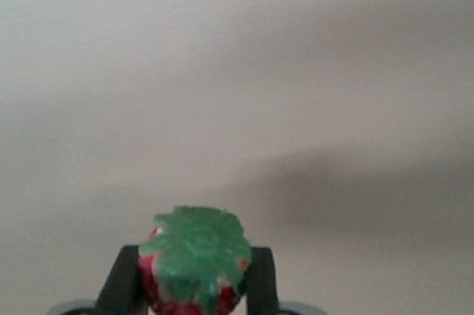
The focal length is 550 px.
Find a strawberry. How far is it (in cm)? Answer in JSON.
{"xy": [194, 255], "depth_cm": 14.0}
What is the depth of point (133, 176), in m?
0.229
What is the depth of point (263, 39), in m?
0.210
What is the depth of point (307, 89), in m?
0.211
